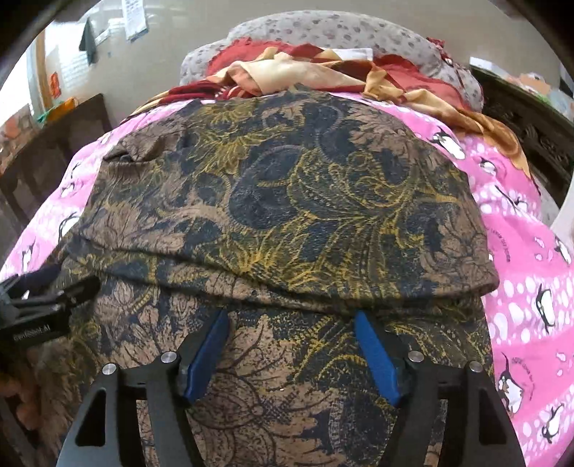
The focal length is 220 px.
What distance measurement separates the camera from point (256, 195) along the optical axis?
155 millimetres

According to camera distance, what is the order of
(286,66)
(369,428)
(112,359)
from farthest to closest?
(286,66)
(112,359)
(369,428)

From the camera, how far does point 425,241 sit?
118 millimetres

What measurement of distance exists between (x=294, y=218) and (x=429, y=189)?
10.5cm

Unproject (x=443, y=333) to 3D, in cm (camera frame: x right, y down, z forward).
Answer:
(8.8, 5.3, 9.2)

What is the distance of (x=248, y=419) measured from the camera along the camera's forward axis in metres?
0.073

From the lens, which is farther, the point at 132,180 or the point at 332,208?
the point at 132,180

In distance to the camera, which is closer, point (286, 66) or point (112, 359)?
point (112, 359)

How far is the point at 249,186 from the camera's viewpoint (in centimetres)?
16.1

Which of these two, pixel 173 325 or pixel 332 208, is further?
pixel 332 208

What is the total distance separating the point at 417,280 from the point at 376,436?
8.2cm

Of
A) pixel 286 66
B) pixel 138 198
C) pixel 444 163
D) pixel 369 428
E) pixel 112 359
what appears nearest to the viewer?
pixel 369 428

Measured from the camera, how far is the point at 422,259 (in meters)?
0.110

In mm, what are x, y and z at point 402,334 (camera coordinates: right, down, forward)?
(60, 51, 95)

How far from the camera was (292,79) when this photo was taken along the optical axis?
275mm

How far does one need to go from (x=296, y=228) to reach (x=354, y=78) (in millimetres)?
337

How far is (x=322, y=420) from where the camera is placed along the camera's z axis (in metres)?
0.071

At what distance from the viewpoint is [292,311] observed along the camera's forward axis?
0.354 ft

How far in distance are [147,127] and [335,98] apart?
0.817ft

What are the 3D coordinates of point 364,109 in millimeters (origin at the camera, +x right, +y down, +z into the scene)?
(79, -130, 196)

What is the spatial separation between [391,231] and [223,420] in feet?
0.450

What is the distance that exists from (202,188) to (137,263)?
78mm

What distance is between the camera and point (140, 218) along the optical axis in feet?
0.546
